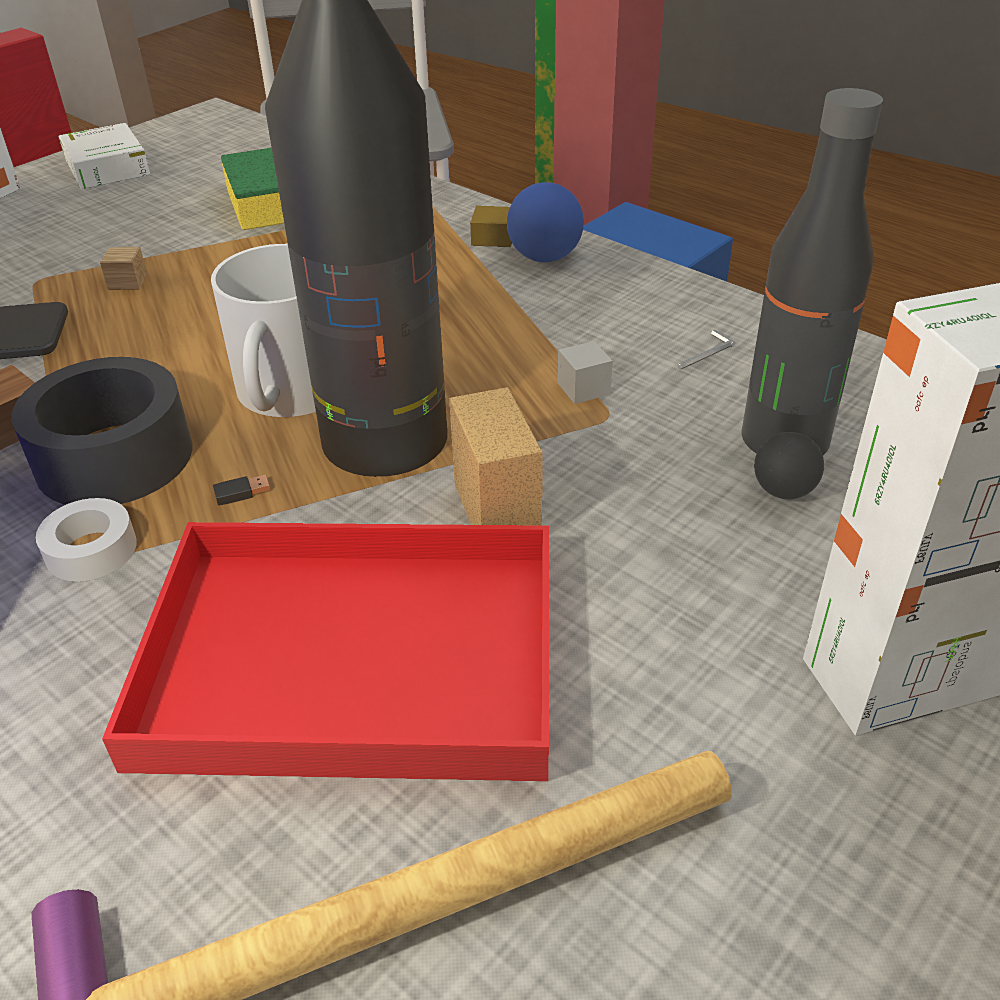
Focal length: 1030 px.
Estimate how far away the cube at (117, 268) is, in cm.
83.8
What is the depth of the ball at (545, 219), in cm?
84.5
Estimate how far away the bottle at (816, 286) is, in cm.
61.9
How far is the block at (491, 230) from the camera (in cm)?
97.7
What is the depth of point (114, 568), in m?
0.622
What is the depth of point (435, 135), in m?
2.380
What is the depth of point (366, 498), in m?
0.670
